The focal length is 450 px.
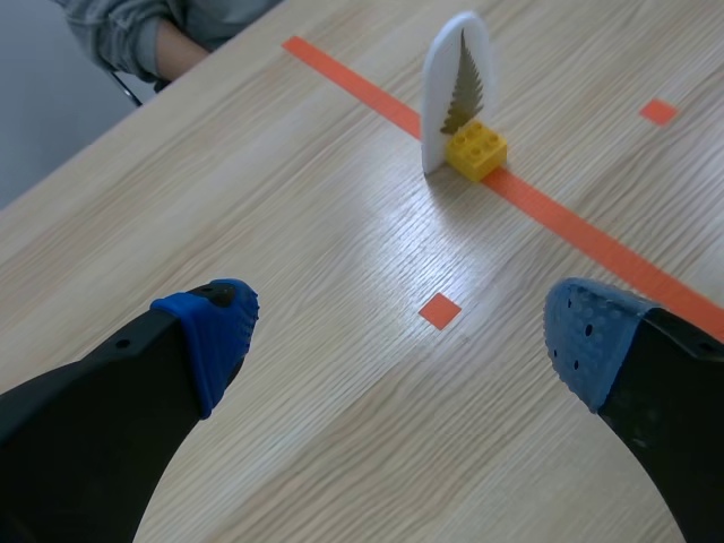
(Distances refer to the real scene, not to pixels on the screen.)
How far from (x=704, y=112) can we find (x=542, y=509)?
290mm

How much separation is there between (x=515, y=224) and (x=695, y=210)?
4.31 inches

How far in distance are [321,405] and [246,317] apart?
18.5 centimetres

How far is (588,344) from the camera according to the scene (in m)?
0.101

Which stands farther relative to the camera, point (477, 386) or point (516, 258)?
point (516, 258)

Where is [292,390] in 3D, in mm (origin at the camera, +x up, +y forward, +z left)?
(-73, 292, 48)

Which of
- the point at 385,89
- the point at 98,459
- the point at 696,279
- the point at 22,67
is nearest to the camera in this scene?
the point at 98,459

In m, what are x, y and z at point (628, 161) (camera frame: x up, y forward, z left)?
(0.083, 0.307, -0.183)

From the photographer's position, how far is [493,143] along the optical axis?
31.3cm

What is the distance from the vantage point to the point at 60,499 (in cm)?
6.5

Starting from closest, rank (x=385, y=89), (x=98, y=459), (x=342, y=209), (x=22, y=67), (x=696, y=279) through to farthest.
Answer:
(x=98, y=459)
(x=696, y=279)
(x=342, y=209)
(x=385, y=89)
(x=22, y=67)

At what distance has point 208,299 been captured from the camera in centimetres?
10.0

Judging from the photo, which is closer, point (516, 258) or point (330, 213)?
point (516, 258)

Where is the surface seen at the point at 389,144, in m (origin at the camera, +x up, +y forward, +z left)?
(0.112, 0.365, -0.020)

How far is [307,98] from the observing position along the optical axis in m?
0.414

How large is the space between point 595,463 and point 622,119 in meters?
0.242

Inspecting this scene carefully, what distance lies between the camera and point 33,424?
61 millimetres

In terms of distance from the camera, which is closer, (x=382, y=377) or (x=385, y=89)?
(x=382, y=377)

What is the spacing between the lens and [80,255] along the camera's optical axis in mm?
398

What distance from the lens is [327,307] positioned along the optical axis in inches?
12.34

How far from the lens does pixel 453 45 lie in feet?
0.855

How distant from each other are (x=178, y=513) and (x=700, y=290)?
34.4 centimetres

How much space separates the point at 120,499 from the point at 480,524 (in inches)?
8.22
